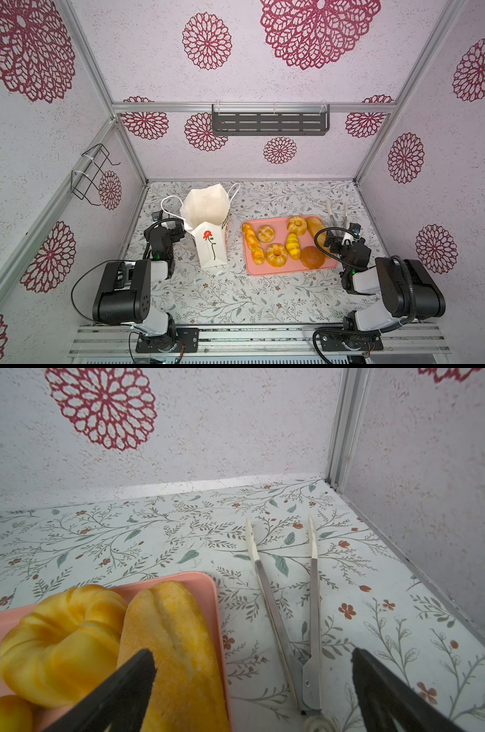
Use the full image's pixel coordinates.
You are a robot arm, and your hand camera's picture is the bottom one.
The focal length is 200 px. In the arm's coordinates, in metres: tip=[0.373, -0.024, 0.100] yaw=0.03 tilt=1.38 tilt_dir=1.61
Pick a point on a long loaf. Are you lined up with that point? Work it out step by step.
Long loaf: at (174, 652)
Going straight down, the gripper lands at: (260, 722)
Gap right in the image ≈ -0.057 m
Gap up in the image ≈ 0.027 m
Image right, in the arm's axes = (cos(yaw), sin(yaw)) = (cos(0.03), sin(0.03)) = (1.000, 0.030)
Image up, in the arm's axes = (-sin(yaw), cos(yaw)) = (-0.030, 1.000)
Move = gap right · image right + gap up · image up = -0.057 · (1.000, 0.030) + 0.027 · (-0.030, 1.000) = (-0.058, 0.025) m
Target = tip + move = (0.373, -0.024) + (-0.058, 0.025) = (0.315, 0.001) m
Distance to move = √((-0.058)² + 0.025²) = 0.063 m
Lined up (within 0.02 m)? 0.063 ≥ 0.02, so no
